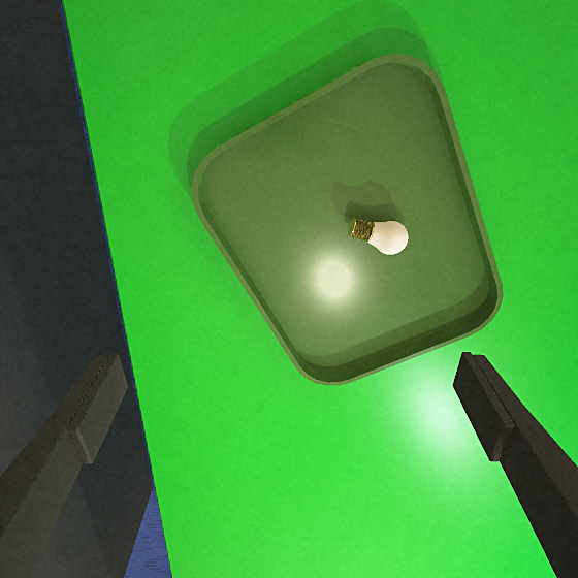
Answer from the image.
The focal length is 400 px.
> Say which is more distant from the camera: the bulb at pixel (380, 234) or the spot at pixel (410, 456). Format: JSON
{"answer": "spot at pixel (410, 456)"}
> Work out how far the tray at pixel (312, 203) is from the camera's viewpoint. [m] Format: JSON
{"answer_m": 0.330}
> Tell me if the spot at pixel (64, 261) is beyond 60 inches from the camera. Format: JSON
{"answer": false}
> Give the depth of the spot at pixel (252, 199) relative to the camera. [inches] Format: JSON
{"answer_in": 12.9}
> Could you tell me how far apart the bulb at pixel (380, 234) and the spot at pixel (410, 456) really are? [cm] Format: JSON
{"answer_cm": 30.5}
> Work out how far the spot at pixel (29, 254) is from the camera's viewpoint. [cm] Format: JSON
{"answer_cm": 70.6}
